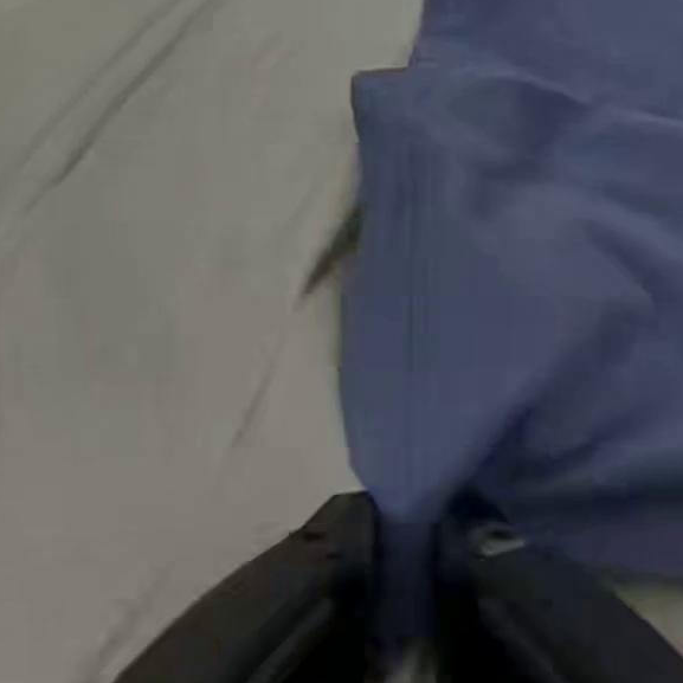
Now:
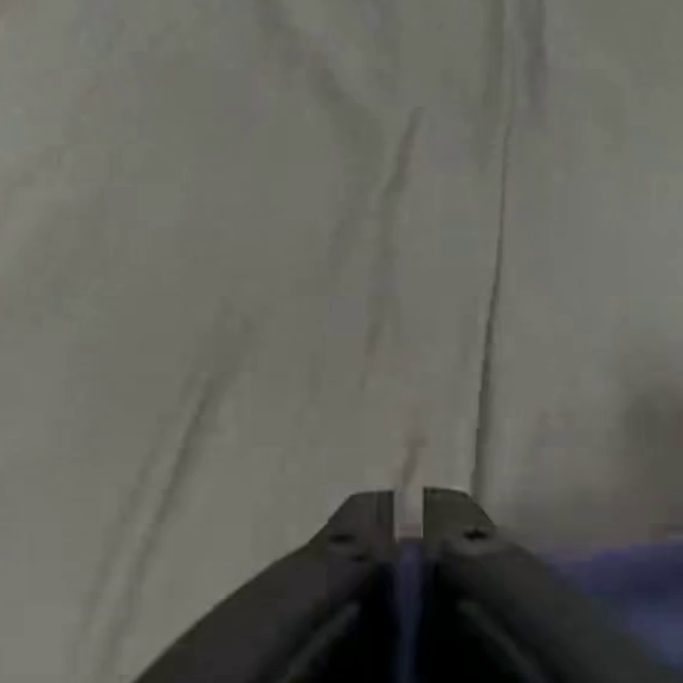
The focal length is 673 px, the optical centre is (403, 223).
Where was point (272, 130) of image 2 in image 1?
out of view
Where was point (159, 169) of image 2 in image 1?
out of view
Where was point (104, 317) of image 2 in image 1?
out of view
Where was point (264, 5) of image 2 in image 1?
out of view
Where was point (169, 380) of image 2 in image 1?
out of view
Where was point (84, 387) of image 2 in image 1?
out of view
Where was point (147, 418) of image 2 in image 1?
out of view
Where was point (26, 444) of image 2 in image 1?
out of view
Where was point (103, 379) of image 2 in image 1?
out of view
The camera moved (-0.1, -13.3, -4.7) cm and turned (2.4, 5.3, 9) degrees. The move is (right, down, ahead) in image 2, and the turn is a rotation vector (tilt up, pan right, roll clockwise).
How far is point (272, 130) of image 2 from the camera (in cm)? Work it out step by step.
Same point in image 1: out of view, so can't triangulate
Depth ≈ 33.2 cm
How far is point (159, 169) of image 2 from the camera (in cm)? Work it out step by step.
Same point in image 1: out of view, so can't triangulate
Depth ≈ 31.3 cm
